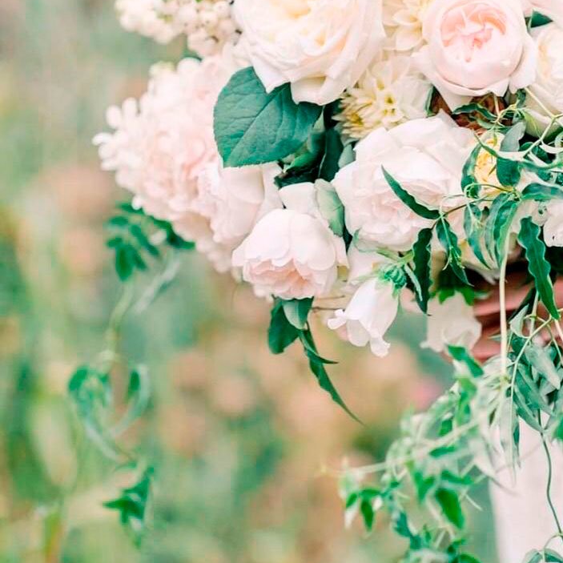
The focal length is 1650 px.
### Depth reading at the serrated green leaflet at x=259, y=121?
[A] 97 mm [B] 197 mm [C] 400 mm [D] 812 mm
D

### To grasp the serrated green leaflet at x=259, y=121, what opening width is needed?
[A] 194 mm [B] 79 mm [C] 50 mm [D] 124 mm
C

